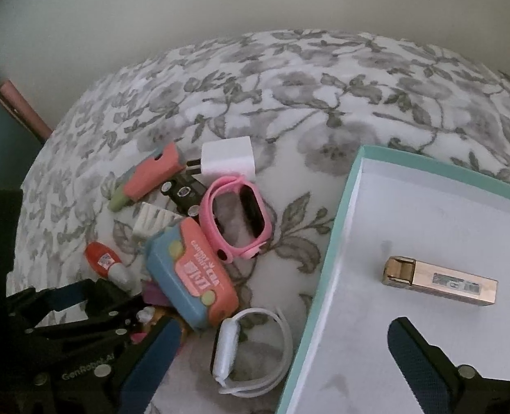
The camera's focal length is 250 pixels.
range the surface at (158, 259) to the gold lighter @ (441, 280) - 16.6 cm.
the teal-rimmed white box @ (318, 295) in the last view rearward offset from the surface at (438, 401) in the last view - 8.3 cm.
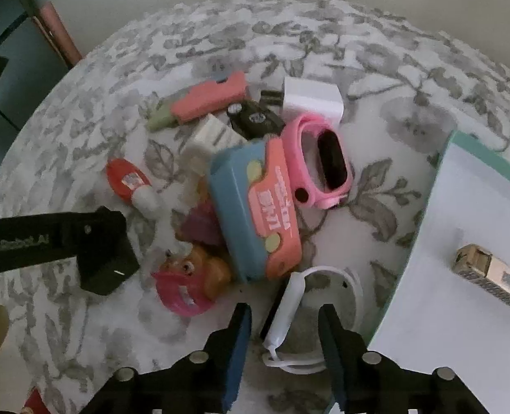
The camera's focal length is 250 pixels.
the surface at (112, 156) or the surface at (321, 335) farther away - The surface at (112, 156).
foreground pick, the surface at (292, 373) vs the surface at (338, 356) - The surface at (338, 356).
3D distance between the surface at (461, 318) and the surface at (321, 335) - 9.4 cm.
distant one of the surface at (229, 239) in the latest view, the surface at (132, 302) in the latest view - The surface at (132, 302) in the latest view.
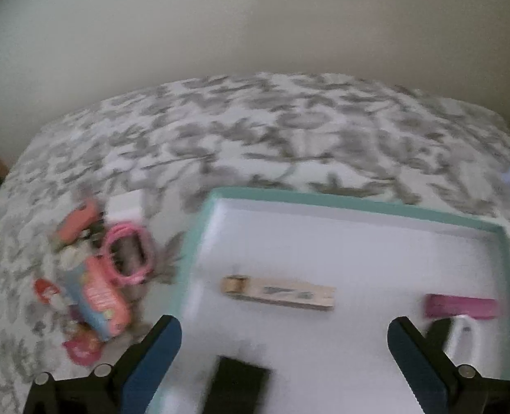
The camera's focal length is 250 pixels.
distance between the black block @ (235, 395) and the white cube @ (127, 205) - 20.5 cm.
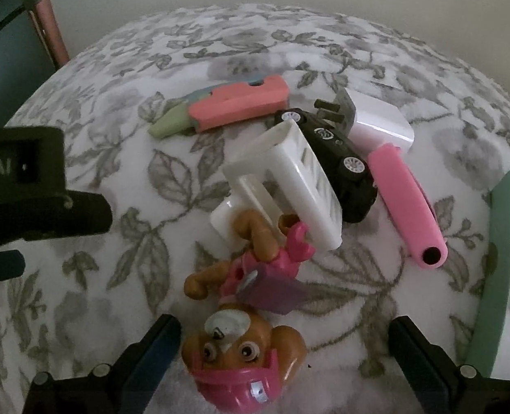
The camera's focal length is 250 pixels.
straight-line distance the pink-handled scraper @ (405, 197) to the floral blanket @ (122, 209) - 15.5 cm.
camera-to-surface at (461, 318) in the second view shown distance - 10.2 cm.
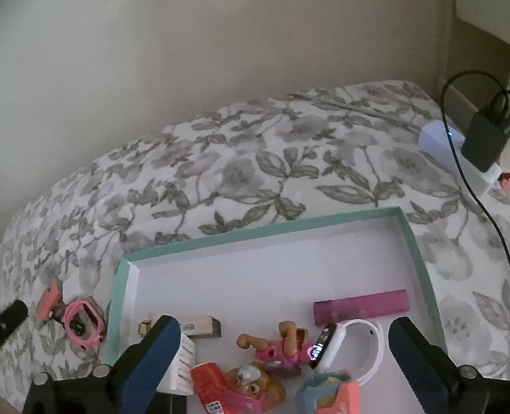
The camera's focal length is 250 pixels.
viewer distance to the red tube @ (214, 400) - 14.8 cm.
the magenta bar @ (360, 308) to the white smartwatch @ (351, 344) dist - 3.1 cm.
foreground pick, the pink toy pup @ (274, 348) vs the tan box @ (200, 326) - The pink toy pup.
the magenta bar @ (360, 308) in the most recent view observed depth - 17.4 cm.
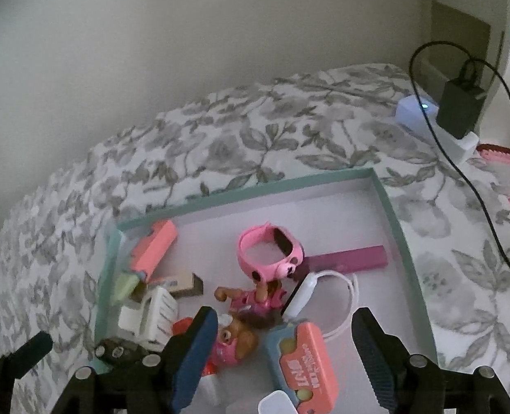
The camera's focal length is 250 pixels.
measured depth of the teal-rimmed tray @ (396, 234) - 18.3 cm.
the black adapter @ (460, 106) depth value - 19.2 cm.
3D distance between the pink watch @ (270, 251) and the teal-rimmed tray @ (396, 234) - 11.2 cm.
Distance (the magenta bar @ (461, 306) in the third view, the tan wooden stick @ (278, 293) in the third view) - 15.7 cm.
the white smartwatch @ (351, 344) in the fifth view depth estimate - 16.5 cm.
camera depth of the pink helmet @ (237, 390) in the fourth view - 6.3 cm.
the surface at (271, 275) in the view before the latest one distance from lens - 22.2 cm.
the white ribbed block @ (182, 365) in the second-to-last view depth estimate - 16.5 cm.
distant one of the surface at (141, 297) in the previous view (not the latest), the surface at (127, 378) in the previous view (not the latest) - The surface at (141, 297) in the previous view (not the latest).
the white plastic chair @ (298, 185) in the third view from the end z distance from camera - 8.7 cm.
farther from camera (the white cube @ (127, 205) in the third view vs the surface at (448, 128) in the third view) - The surface at (448, 128) in the third view.
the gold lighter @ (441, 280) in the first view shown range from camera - 11.3 cm.
